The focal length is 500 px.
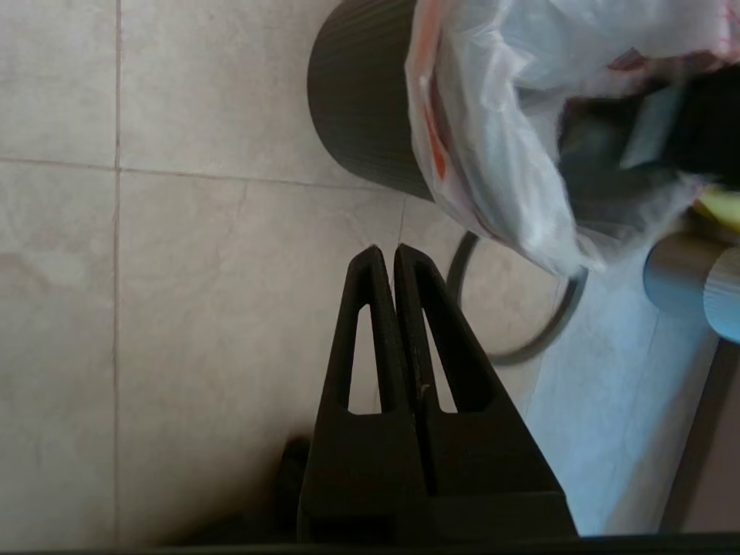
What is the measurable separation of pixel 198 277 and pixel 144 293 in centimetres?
5.2

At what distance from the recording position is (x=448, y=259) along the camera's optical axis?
642mm

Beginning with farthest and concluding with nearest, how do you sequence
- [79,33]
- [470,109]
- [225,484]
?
[225,484] → [79,33] → [470,109]

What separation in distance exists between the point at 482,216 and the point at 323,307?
292mm

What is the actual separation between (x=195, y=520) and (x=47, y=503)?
155 mm

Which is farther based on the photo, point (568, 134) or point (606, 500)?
point (606, 500)

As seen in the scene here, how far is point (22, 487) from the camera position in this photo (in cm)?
46.0

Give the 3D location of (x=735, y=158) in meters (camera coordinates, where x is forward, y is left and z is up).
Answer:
(0.306, -0.215, 0.070)

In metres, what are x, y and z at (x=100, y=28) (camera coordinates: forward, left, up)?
(0.406, 0.224, 0.206)

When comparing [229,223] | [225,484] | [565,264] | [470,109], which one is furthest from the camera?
[225,484]

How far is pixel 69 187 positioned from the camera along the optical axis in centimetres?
41.9

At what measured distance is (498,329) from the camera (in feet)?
2.35

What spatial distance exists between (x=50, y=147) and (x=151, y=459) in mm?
321

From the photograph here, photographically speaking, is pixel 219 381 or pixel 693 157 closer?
pixel 693 157

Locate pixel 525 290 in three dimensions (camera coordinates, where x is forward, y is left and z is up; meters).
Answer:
(0.726, -0.218, -0.019)

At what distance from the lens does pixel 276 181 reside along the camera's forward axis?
1.660 ft

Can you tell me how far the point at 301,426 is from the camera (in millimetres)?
598

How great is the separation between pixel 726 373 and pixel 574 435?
1.349ft

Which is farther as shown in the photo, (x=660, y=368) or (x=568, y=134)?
(x=660, y=368)

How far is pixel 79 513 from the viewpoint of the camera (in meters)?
0.49

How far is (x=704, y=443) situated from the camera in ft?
3.54

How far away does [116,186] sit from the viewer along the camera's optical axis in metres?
0.44

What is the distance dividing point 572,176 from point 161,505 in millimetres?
526
